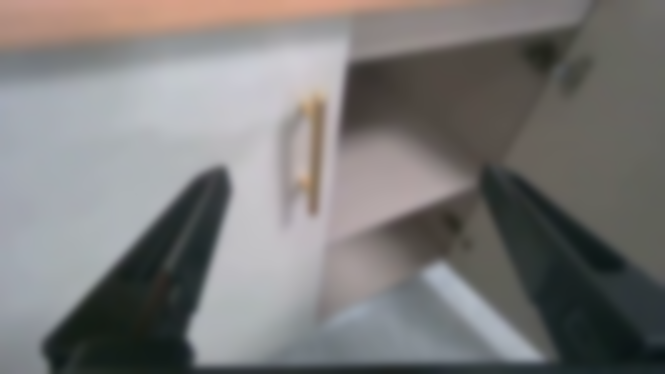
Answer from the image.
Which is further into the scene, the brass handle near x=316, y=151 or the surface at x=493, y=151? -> the surface at x=493, y=151
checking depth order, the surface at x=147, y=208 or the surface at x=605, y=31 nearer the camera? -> the surface at x=147, y=208
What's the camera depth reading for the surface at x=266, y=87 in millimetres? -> 293 millimetres
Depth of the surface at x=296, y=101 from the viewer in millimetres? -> 321 millimetres
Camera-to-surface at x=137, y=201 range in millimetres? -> 306 millimetres
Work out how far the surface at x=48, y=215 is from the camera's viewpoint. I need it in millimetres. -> 272 millimetres
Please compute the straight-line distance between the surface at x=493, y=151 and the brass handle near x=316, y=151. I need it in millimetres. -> 462 millimetres
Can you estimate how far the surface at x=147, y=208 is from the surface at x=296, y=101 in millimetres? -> 172 millimetres
